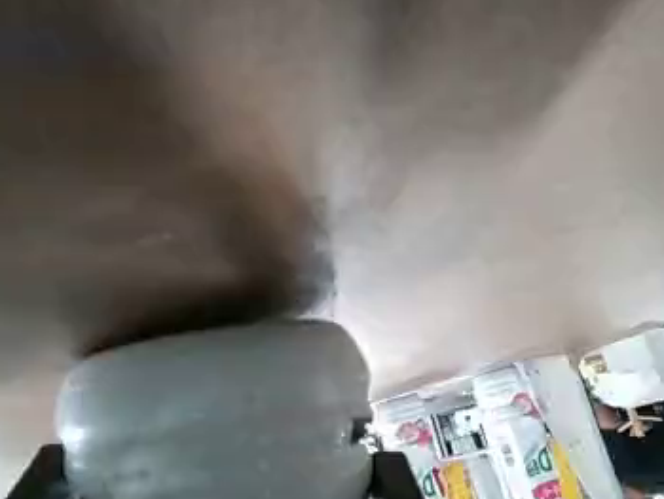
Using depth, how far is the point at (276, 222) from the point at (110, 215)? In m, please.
0.025 metres
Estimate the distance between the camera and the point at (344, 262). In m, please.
0.129 metres
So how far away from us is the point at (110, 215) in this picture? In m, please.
0.076 metres
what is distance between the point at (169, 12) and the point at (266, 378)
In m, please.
0.082 metres
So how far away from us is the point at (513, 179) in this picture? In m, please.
0.106 metres
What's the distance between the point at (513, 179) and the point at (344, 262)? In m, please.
0.035 metres
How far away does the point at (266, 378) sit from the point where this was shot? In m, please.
0.119 metres
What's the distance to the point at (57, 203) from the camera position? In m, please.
0.069 metres
